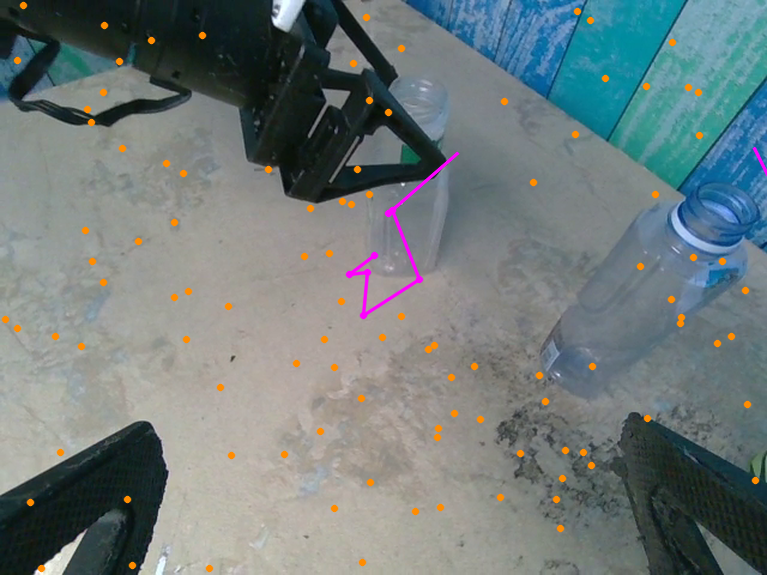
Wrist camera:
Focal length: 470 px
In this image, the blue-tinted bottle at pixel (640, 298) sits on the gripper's right.
